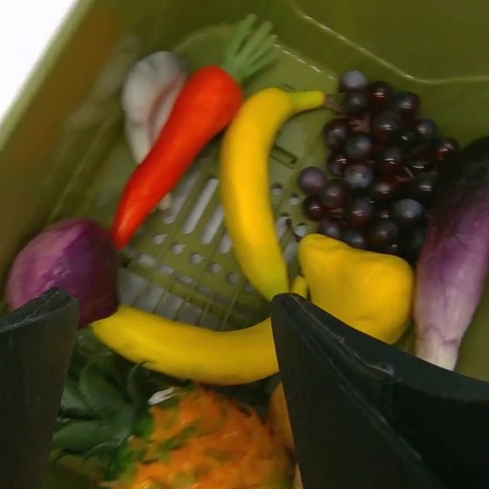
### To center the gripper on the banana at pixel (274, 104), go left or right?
To line up with the banana at pixel (274, 104), the gripper must shift right.

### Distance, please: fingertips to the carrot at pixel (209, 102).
The straight-line distance between the gripper tips and the carrot at pixel (209, 102) is 18.4 cm.

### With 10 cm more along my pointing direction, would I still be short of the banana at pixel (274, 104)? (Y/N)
Y.

